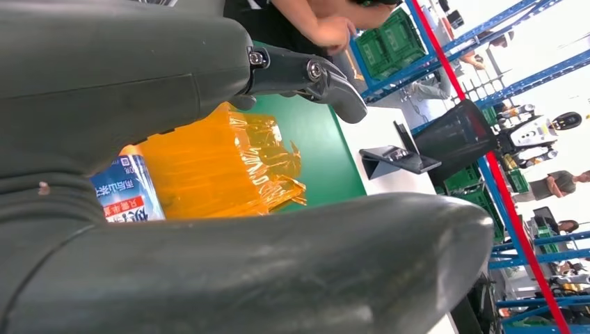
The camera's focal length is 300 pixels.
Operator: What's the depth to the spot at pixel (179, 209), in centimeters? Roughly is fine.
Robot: The depth is 34 cm.
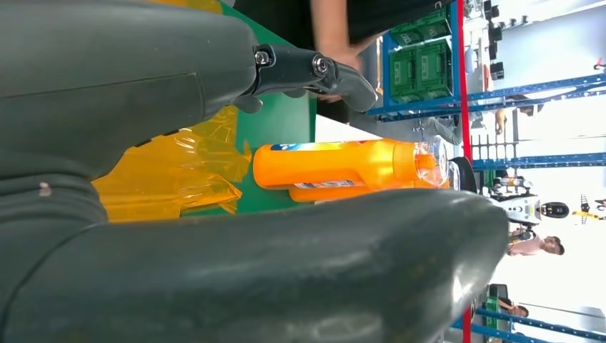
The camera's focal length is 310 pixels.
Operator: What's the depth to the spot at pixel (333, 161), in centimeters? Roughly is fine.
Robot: The depth is 46 cm.
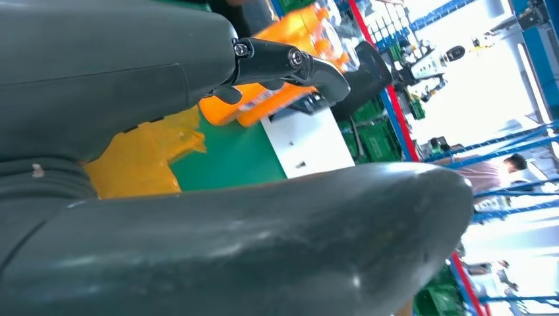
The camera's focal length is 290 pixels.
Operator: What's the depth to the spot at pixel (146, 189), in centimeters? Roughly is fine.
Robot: The depth is 43 cm.
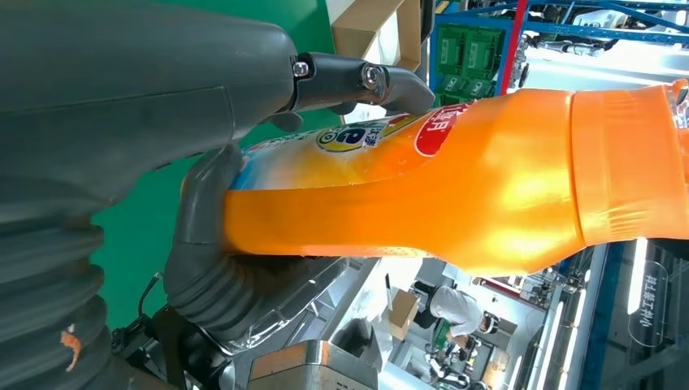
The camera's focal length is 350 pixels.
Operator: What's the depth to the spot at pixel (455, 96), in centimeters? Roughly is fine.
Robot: The depth is 289 cm.
